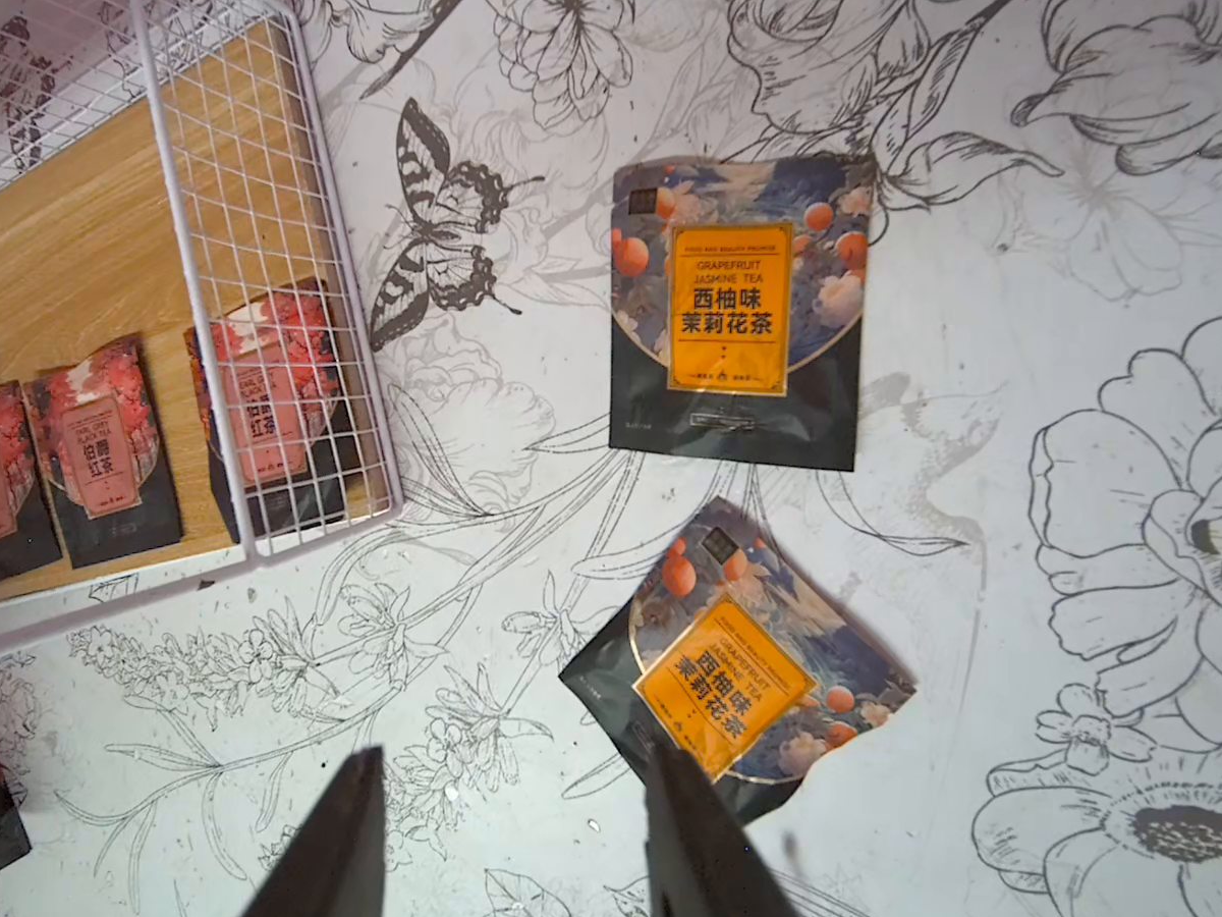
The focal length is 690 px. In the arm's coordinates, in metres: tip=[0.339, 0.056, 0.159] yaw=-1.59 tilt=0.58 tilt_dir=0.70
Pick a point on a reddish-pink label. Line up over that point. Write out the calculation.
Reddish-pink label: pixel (94, 425)
Going straight down, the gripper lands at: (694, 552)
Error right in the image ≈ -0.276 m
Error up in the image ≈ 0.032 m
Image right, in the arm's axes = (cos(yaw), sin(yaw)) = (cos(-1.59), sin(-1.59)) = (-0.019, -1.000)
Image up, in the arm's axes = (-sin(yaw), cos(yaw)) = (1.000, -0.019)
Move = error right × image right + error up × image up = -0.276 × (-0.019, -1.000) + 0.032 × (1.000, -0.019) = (0.037, 0.275) m
New position = tip + move = (0.339, 0.056) + (0.037, 0.275) = (0.376, 0.331) m
Distance to move = √(0.037² + 0.275²) = 0.277 m
Lined up before the move (within 0.02 m)? 0.277 ≥ 0.02, so no
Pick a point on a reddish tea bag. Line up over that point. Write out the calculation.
Reddish tea bag: pixel (114, 497)
Going straight down, the gripper lands at: (694, 552)
Error right in the image ≈ -0.265 m
Error up in the image ≈ 0.001 m
Image right, in the arm's axes = (cos(yaw), sin(yaw)) = (cos(-1.59), sin(-1.59)) = (-0.019, -1.000)
Image up, in the arm's axes = (-sin(yaw), cos(yaw)) = (1.000, -0.019)
Move = error right × image right + error up × image up = -0.265 × (-0.019, -1.000) + 0.001 × (1.000, -0.019) = (0.006, 0.265) m
New position = tip + move = (0.339, 0.056) + (0.006, 0.265) = (0.345, 0.321) m
Distance to move = √(0.006² + 0.265²) = 0.265 m
Lined up before the move (within 0.02 m)? 0.265 ≥ 0.02, so no
